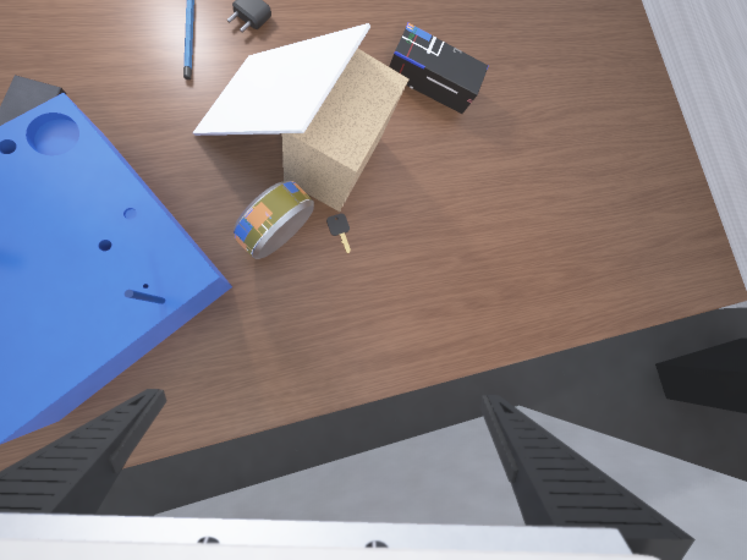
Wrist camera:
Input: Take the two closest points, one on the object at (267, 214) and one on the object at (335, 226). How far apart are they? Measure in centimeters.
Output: 2.8
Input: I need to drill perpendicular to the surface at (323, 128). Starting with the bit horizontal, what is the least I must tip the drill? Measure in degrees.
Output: 90
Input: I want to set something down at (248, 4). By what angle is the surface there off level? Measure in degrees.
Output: 1
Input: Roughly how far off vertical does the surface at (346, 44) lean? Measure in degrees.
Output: 46
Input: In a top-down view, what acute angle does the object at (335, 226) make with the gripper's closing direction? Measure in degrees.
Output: 69
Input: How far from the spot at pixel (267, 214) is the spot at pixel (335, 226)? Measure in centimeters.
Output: 11.1
